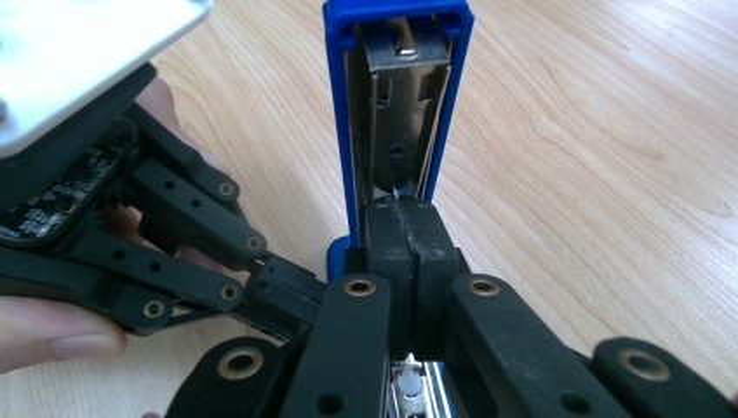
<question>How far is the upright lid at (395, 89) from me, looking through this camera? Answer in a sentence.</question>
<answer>From the lens, the upright lid at (395, 89) is about 7.8 centimetres away.</answer>
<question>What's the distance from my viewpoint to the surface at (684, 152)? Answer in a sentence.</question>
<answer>Looking through the camera, the surface at (684, 152) is about 21.3 centimetres away.</answer>
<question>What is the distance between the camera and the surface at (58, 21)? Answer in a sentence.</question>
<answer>The estimated depth of the surface at (58, 21) from the camera is 6.8 centimetres.</answer>
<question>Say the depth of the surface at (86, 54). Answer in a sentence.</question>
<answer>The camera is separated from the surface at (86, 54) by 6.9 centimetres.</answer>
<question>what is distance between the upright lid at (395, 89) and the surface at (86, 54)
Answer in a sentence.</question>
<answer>In the real scene, the upright lid at (395, 89) and the surface at (86, 54) are separated by 5.8 centimetres, point to point.</answer>
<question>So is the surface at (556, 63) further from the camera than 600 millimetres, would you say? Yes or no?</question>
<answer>no</answer>
